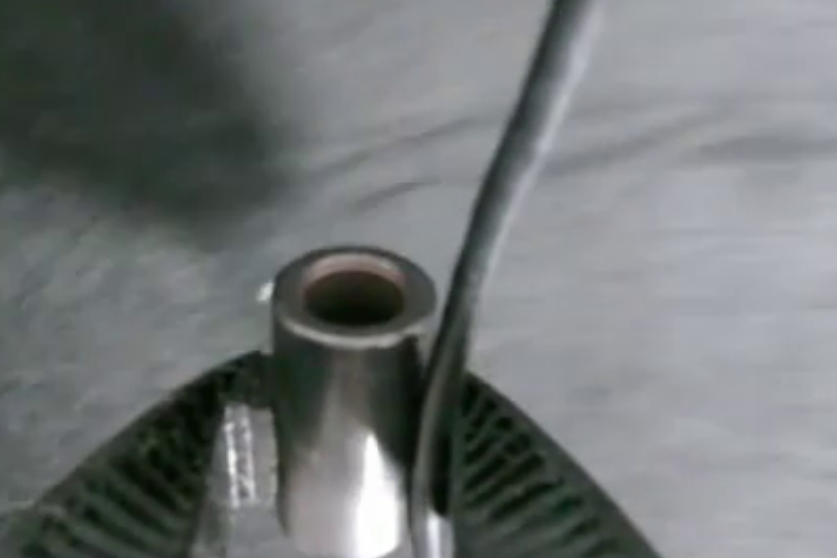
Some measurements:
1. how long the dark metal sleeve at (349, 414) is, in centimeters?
I make the dark metal sleeve at (349, 414) about 4.1 cm.
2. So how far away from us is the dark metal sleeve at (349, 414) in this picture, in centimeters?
Depth: 11.0 cm.
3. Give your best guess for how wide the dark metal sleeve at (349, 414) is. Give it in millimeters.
Maybe 18 mm.
